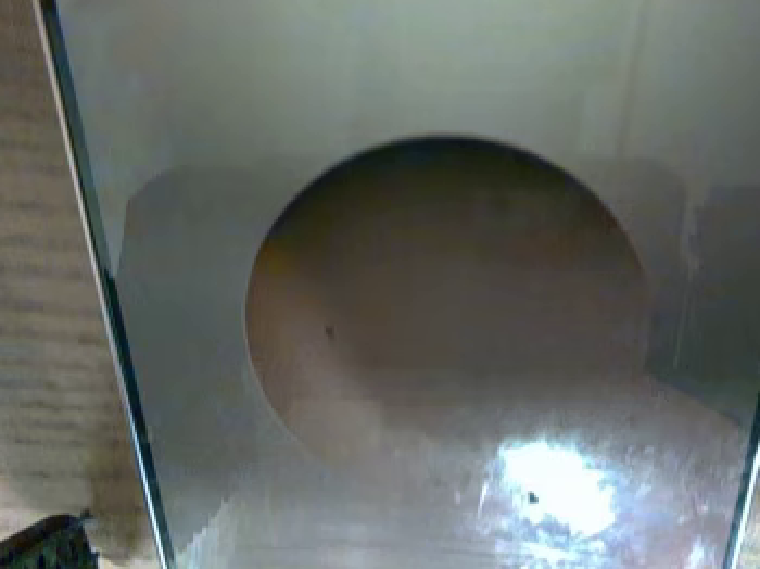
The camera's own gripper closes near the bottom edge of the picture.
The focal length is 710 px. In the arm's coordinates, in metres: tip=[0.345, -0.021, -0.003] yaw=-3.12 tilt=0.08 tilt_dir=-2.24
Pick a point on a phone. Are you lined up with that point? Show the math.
Phone: pixel (461, 313)
Where the gripper would land: (456, 538)
Error right in the image ≈ 0.001 m
Error up in the image ≈ 0.035 m
Image right, in the arm's axes = (cos(yaw), sin(yaw)) = (cos(-3.12), sin(-3.12)) = (-1.000, -0.022)
Image up, in the arm's axes = (-sin(yaw), cos(yaw)) = (0.022, -1.000)
Move = error right × image right + error up × image up = 0.001 × (-1.000, -0.022) + 0.035 × (0.022, -1.000) = (0.000, -0.035) m
Goal = tip + move = (0.345, -0.021) + (0.000, -0.035) = (0.345, -0.056) m
Length of the move = √(0.000² + (-0.035)²) = 0.035 m
Lined up (within 0.02 m)? 0.035 ≥ 0.02, so no
